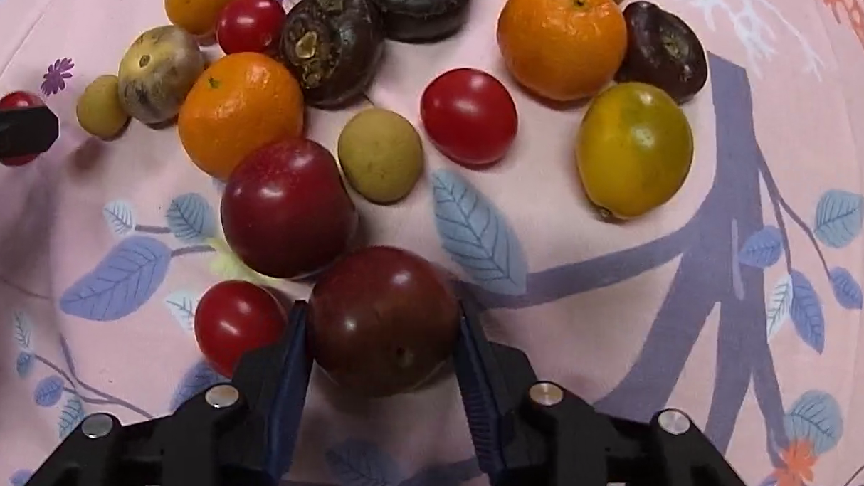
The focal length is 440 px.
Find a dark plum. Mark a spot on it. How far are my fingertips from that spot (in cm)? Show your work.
Where the fingertips would meet: pixel (389, 323), depth ≈ 12.9 cm
Dark plum: pixel (382, 318), depth ≈ 10.1 cm
Ahead = object depth - fingertip depth = 10.1 - 12.9 = -2.8 cm
Right of the fingertips ≈ -0.2 cm
Down from the fingertips ≈ -0.9 cm
Total distance = √(ahead² + right² + down²) = √((-2.8)² + (-0.2)² + (-0.9)²) = 2.9 cm
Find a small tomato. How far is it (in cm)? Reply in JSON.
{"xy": [239, 324], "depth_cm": 11.6}
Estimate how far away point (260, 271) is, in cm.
12.3
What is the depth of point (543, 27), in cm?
12.6
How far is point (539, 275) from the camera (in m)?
0.131
